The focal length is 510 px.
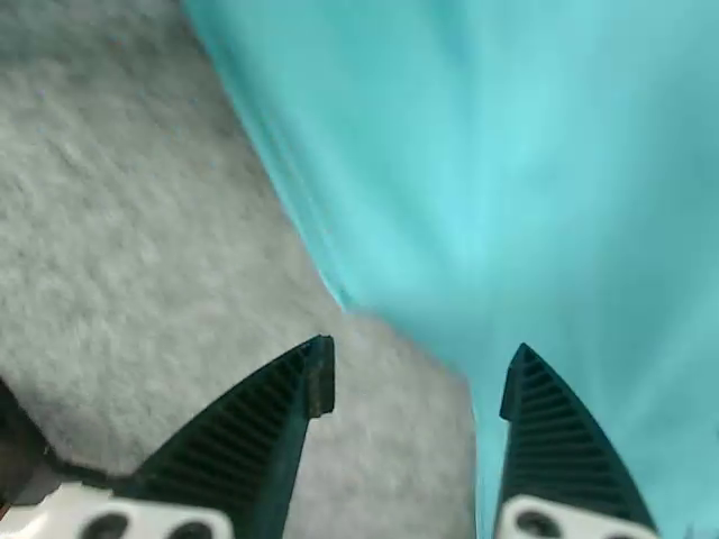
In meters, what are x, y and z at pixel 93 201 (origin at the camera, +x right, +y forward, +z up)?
(-0.085, 0.156, 0.021)

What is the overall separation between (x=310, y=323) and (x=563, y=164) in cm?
9.4

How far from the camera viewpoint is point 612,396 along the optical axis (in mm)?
181

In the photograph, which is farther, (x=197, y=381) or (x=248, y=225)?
(x=197, y=381)

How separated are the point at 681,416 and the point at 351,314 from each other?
126 mm

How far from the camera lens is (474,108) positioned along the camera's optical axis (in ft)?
0.44

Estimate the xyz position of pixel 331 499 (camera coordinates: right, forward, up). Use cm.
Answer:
(-1.7, 22.0, -9.9)

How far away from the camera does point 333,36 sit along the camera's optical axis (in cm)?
12.9

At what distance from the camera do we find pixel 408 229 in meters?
0.15

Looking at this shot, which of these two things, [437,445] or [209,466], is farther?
[437,445]

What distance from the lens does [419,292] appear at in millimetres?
164

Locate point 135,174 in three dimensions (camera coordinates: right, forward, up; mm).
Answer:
(-70, 151, 28)

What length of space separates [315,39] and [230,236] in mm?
64

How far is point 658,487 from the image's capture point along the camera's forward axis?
20.4 cm

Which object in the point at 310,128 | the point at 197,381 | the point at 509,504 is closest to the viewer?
the point at 509,504

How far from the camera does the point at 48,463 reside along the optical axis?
0.22 metres

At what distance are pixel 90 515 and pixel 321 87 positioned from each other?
0.11 meters

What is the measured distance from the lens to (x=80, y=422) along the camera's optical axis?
0.21m

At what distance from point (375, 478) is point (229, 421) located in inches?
5.23

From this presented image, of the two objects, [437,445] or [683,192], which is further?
[437,445]

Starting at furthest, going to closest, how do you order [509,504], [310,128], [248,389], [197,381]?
[197,381] > [310,128] > [248,389] > [509,504]

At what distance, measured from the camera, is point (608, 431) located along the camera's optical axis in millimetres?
190

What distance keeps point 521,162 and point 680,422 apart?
0.393 feet
